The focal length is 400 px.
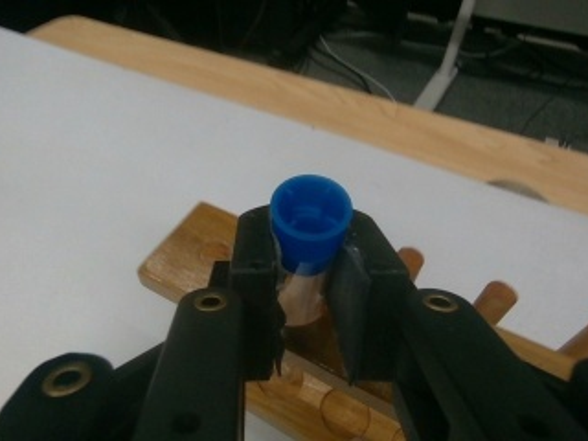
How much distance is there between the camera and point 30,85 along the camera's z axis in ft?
1.128

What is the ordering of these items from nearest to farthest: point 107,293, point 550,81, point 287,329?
point 287,329, point 107,293, point 550,81

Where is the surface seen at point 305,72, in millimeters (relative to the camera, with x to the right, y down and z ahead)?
(45, -590, 1597)

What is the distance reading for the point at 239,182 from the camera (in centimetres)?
27.0

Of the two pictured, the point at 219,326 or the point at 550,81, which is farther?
the point at 550,81

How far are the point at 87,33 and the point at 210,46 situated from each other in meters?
1.059

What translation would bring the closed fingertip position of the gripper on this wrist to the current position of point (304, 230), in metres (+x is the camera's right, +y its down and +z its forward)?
(0.002, -0.006, -0.035)

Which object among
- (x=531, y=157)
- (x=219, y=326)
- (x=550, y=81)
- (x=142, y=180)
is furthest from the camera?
(x=550, y=81)

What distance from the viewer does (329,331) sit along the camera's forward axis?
0.301 feet

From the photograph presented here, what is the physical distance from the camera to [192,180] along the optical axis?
27.0cm

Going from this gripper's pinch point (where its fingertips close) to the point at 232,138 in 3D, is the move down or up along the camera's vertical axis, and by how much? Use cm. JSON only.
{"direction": "up", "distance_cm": 7.1}

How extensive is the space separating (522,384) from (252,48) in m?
1.559

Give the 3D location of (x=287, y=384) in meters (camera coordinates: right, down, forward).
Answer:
(-0.003, 0.069, 0.168)

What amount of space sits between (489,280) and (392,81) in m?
1.478

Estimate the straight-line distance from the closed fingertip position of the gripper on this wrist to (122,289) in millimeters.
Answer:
140

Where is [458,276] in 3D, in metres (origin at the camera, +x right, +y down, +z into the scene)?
(0.091, 0.031, 0.229)

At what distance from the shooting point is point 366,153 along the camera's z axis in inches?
11.62

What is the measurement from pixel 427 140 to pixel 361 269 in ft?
0.965

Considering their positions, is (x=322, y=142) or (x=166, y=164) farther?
(x=322, y=142)

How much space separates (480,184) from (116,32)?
1.424ft

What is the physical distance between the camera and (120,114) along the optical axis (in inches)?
12.54

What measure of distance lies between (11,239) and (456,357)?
10.24 inches

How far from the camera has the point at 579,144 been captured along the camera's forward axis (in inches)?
52.87

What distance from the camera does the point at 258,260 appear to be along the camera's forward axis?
73 mm

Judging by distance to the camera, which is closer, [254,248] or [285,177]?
[254,248]

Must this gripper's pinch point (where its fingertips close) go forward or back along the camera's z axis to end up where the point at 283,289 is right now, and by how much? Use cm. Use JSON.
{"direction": "back", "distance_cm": 2.9}

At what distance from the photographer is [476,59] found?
166.9cm
